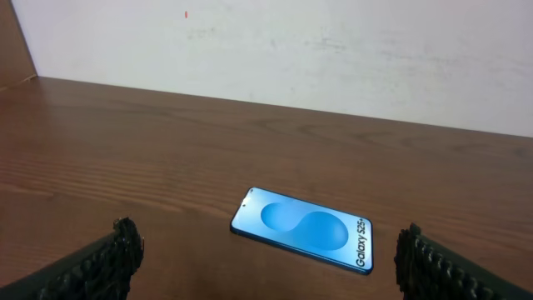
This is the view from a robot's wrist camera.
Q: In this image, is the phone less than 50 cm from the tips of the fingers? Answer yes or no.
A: yes
